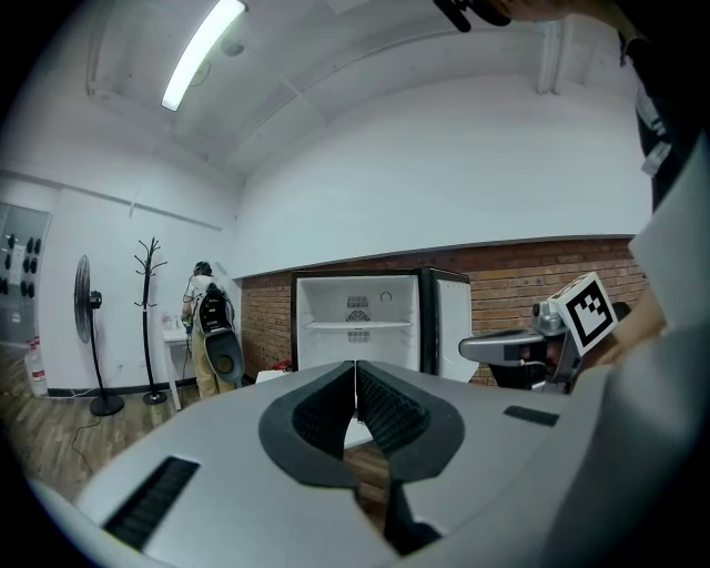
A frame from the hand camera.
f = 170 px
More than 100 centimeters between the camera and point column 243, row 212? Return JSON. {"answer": true}
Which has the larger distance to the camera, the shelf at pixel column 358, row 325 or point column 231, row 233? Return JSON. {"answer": "point column 231, row 233"}
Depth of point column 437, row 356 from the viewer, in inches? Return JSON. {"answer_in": 16.8}
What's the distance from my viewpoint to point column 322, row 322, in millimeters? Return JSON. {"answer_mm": 681}
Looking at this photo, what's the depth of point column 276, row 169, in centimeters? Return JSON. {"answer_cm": 176.2}
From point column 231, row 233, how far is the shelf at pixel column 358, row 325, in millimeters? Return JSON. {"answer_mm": 2529}
